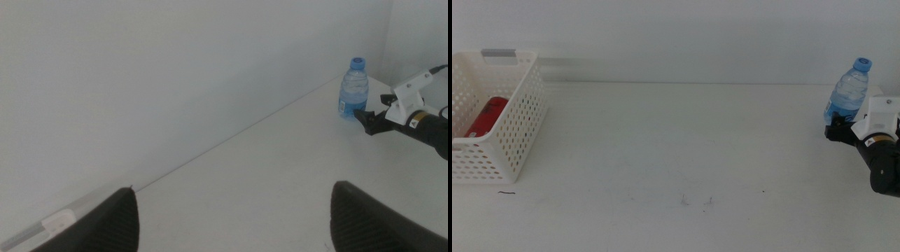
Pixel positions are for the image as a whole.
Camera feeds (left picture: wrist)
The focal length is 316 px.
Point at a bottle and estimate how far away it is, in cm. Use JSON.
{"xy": [353, 86], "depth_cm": 74.6}
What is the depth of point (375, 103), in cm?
83.8
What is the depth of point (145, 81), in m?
0.609
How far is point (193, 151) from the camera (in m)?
0.794
